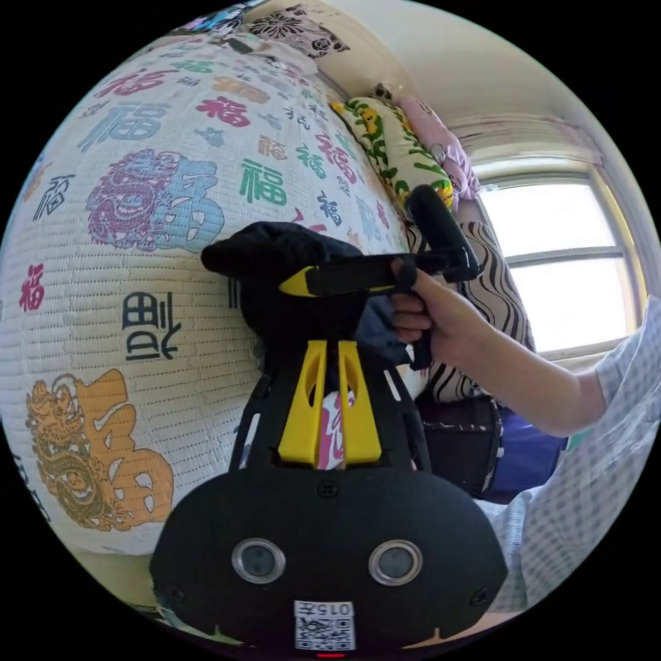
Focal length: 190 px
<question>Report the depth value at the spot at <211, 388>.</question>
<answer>About 20.7 cm from the camera.</answer>
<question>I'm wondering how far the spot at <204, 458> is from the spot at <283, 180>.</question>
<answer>It's about 50.5 cm.</answer>
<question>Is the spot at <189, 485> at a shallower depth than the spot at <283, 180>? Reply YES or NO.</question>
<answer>YES</answer>
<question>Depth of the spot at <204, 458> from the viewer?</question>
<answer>Roughly 17.8 cm.</answer>
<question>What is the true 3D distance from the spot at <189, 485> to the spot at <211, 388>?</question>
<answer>Straight line: 13.0 cm.</answer>
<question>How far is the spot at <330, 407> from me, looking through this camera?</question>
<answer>About 36.2 cm.</answer>
